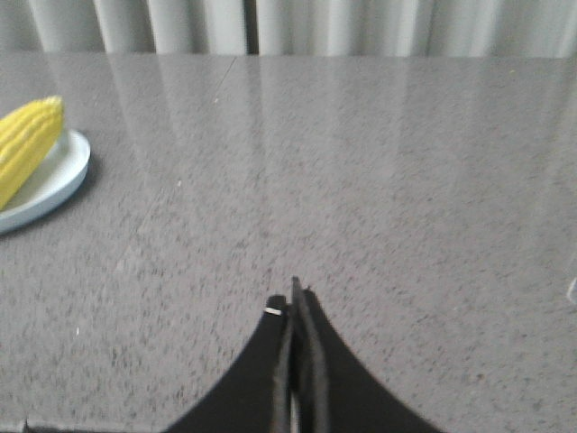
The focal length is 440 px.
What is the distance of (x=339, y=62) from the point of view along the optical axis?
64.8 centimetres

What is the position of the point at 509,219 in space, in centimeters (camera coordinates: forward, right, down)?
(32.9, 16.5, 1.0)

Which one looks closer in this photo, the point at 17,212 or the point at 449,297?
the point at 449,297

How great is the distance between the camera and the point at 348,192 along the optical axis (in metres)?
0.357

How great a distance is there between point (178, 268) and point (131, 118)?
250 mm

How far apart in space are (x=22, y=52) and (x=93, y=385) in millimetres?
620

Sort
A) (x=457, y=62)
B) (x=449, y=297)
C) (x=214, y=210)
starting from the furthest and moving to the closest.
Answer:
(x=457, y=62) > (x=214, y=210) > (x=449, y=297)

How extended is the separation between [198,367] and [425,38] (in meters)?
0.652

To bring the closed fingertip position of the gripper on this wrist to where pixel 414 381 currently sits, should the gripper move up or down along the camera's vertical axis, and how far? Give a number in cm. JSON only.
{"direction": "down", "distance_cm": 5.3}

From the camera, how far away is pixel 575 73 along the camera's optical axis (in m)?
0.610

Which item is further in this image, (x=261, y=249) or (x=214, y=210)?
(x=214, y=210)

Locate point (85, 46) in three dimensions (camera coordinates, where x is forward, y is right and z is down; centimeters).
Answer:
(71.9, -32.2, -25.6)

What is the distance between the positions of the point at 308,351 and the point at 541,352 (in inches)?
7.99

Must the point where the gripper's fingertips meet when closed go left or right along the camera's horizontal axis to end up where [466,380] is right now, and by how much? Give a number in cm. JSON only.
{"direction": "right", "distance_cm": 8.6}

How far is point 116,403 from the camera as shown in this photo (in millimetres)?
207

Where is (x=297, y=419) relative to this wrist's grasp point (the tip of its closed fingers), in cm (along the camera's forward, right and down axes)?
(-2.0, 0.0, 1.4)

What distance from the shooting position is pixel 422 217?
32.9cm

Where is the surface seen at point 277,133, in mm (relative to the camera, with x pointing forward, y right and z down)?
(446, -8, -73)

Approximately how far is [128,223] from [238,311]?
0.391 ft

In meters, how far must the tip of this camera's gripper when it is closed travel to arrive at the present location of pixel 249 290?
0.153

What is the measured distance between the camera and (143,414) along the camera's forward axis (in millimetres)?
202

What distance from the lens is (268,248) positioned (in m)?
0.298

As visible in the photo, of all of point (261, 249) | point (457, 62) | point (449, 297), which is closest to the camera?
point (449, 297)

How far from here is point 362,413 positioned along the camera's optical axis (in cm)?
6.5

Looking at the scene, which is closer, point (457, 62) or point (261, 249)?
point (261, 249)

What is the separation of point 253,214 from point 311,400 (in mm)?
265

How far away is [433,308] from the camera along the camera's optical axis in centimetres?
25.7
